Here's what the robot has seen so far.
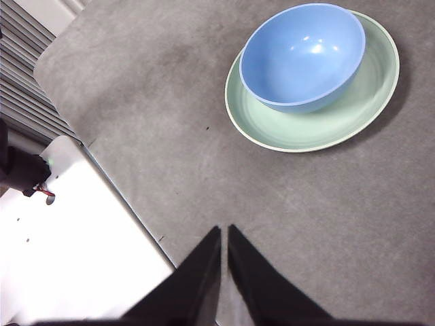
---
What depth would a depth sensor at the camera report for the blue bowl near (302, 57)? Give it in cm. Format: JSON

{"answer_cm": 39.3}

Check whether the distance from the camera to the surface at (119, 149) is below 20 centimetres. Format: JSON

{"answer": false}

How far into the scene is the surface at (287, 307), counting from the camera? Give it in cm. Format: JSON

{"answer_cm": 7.0}

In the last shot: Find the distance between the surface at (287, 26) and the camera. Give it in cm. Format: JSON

{"answer_cm": 38.3}

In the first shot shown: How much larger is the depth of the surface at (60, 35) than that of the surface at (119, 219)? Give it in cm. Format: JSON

{"answer_cm": 26.3}

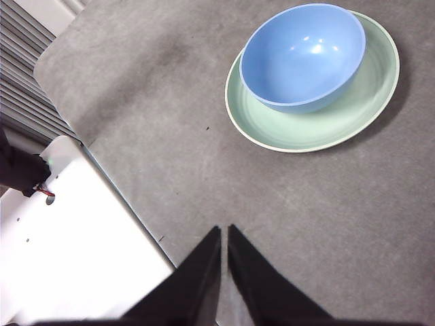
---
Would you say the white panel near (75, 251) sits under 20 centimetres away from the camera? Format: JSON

{"answer": false}

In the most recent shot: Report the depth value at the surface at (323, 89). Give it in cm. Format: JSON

{"answer_cm": 37.0}

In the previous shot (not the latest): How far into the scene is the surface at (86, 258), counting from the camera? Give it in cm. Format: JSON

{"answer_cm": 42.0}

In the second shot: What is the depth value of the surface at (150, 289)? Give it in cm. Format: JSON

{"answer_cm": 36.7}

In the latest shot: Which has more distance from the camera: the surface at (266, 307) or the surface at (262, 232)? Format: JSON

{"answer": "surface at (262, 232)"}

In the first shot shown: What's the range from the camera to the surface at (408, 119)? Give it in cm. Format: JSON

{"answer_cm": 32.2}

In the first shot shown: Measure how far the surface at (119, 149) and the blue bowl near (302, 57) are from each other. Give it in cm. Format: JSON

{"answer_cm": 29.7}

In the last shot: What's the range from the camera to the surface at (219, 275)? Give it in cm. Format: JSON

{"answer_cm": 11.0}

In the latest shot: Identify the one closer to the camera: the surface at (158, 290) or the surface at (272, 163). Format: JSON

{"answer": "surface at (158, 290)"}

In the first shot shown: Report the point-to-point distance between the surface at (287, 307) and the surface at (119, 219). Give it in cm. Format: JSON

{"answer_cm": 39.1}

